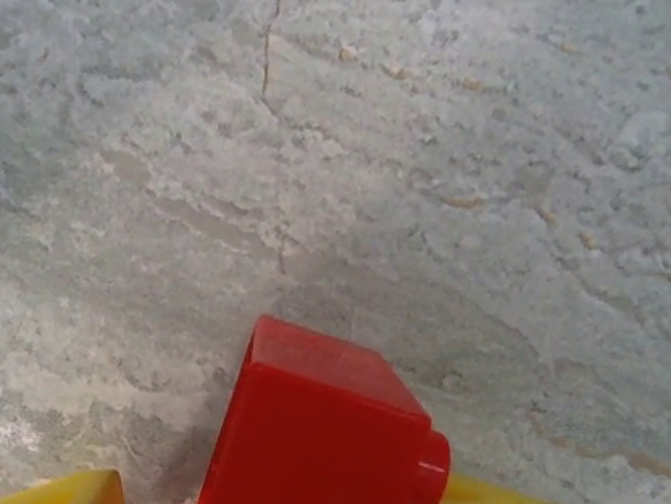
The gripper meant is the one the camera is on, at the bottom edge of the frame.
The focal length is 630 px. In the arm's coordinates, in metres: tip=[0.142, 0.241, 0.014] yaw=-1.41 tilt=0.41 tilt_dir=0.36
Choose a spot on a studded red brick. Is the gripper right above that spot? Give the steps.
Studded red brick: at (307, 485)
Where the gripper would land: (251, 498)
Offset right in the image ~ 0.009 m
Offset up in the image ~ 0.011 m
Image right, in the arm's axes = (cos(yaw), sin(yaw)) = (cos(-1.41), sin(-1.41)) = (0.160, -0.987)
Image up, in the arm's axes = (-sin(yaw), cos(yaw)) = (0.987, 0.160)
Move = offset right * image right + offset up * image up = 0.009 * (0.160, -0.987) + 0.011 * (0.987, 0.160) = (0.012, -0.007) m
Goal = tip + move = (0.142, 0.241) + (0.012, -0.007) = (0.154, 0.234) m
Distance to move = sqrt(0.012**2 + (-0.007)**2) = 0.014 m
Lined up (within 0.02 m)? 0.014 < 0.02, so yes
